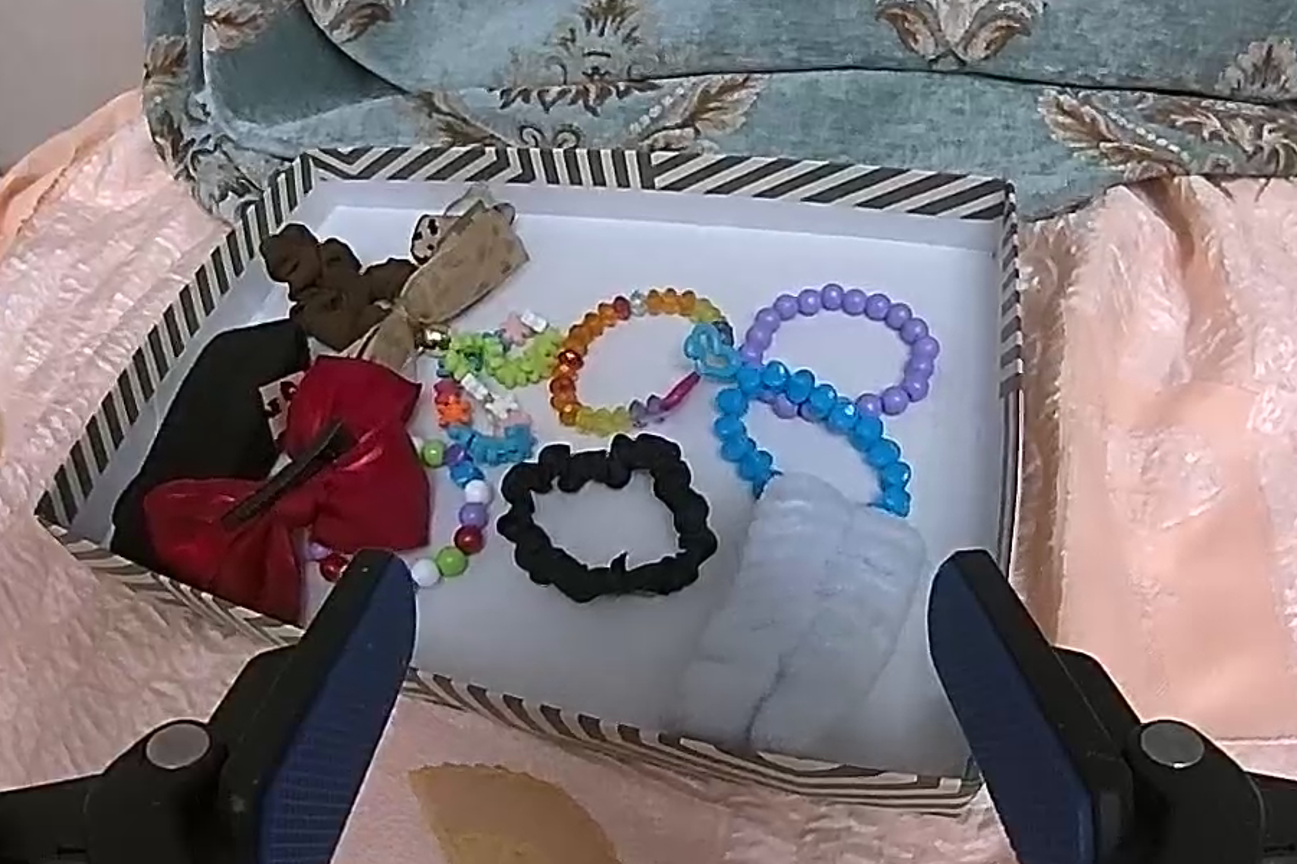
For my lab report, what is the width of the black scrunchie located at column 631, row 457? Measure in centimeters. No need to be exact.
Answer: 7 cm or so.
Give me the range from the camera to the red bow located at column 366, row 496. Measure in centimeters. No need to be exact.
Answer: About 28 cm.
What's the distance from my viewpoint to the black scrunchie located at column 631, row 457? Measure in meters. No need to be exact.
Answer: Somewhere near 0.29 m.
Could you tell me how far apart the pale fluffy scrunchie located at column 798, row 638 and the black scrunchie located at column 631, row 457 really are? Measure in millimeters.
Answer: It's about 97 mm.
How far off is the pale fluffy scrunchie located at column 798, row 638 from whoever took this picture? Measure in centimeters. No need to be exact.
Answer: It's roughly 21 cm from the lens.
